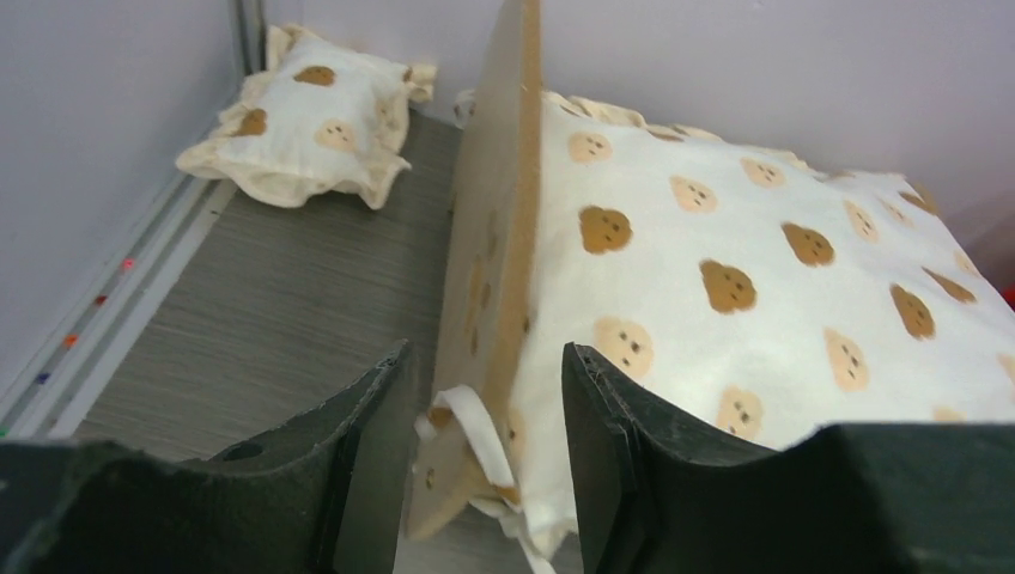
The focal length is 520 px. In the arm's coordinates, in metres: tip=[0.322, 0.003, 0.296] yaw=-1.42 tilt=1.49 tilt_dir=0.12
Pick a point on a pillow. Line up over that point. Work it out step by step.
Pillow: at (308, 138)
Spot straight below the gripper: (441, 449)
Gap right in the picture ≈ -0.123 m
Gap up in the picture ≈ 0.313 m
Picture right, in the arm's axes = (cos(yaw), sin(yaw)) = (cos(-1.42), sin(-1.42)) = (0.150, -0.989)
Picture up, in the arm's axes = (-sin(yaw), cos(yaw)) = (0.989, 0.150)
Move = gap right × picture right + gap up × picture up = -0.123 × (0.150, -0.989) + 0.313 × (0.989, 0.150) = (0.291, 0.169) m
New position = tip + move = (0.322, 0.003) + (0.291, 0.169) = (0.613, 0.172) m
Length of the move = √(0.291² + 0.169²) = 0.337 m
Already lined up (within 0.02 m)? 0.337 ≥ 0.02, so no
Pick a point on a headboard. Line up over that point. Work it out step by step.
Headboard: at (512, 162)
Spot straight below the gripper: (441, 449)
Gap right in the picture ≈ 0.015 m
Gap up in the picture ≈ 0.120 m
Picture right, in the arm's axes = (cos(yaw), sin(yaw)) = (cos(-1.42), sin(-1.42)) = (0.150, -0.989)
Picture up, in the arm's axes = (-sin(yaw), cos(yaw)) = (0.989, 0.150)
Move = gap right × picture right + gap up × picture up = 0.015 × (0.150, -0.989) + 0.120 × (0.989, 0.150) = (0.121, 0.003) m
New position = tip + move = (0.322, 0.003) + (0.121, 0.003) = (0.443, 0.006) m
Length of the move = √(0.121² + 0.003²) = 0.121 m
Already lined up (within 0.02 m)? 0.121 ≥ 0.02, so no
